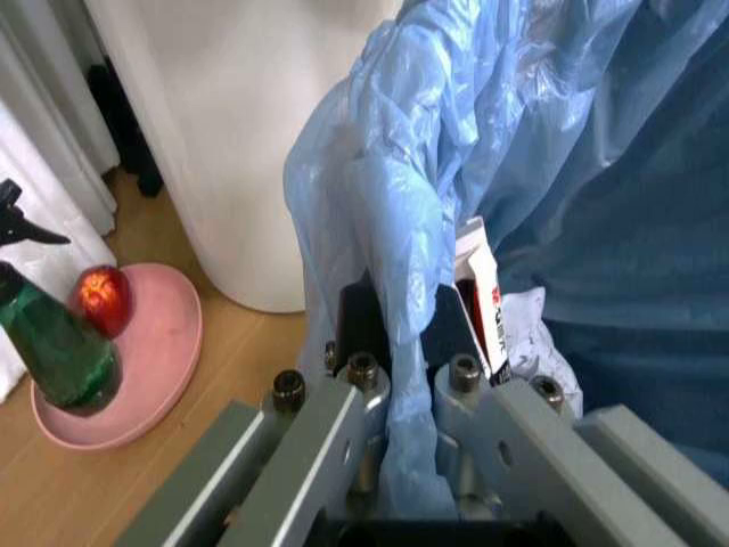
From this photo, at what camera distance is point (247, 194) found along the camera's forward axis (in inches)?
15.96

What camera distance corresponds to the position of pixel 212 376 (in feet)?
1.67

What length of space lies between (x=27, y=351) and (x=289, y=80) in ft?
1.19

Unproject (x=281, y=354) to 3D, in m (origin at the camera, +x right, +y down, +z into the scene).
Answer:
(-0.114, 0.084, 0.526)

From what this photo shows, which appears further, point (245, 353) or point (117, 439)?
point (245, 353)

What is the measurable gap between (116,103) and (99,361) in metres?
0.41

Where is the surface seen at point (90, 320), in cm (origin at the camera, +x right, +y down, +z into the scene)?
(-35.2, 4.4, 47.6)

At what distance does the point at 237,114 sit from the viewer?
34.5 centimetres

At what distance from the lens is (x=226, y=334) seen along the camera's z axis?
540 mm

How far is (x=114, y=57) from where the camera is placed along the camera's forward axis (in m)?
0.36

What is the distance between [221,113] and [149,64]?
7.1 cm

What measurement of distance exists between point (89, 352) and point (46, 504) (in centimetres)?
13.6

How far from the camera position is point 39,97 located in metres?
0.48

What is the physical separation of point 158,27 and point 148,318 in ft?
1.12

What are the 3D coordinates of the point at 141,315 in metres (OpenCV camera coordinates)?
(-0.324, 0.043, 0.542)

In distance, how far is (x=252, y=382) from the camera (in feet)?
1.66

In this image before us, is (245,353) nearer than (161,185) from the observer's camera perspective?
Yes

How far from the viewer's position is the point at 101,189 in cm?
59.9

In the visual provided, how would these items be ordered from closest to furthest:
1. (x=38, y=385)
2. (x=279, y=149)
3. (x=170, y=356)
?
(x=279, y=149) → (x=38, y=385) → (x=170, y=356)

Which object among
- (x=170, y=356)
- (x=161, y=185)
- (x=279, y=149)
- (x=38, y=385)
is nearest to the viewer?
(x=279, y=149)

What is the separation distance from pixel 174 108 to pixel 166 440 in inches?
12.10

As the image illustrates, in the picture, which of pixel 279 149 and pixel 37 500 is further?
pixel 37 500

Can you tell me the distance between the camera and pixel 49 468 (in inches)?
17.71
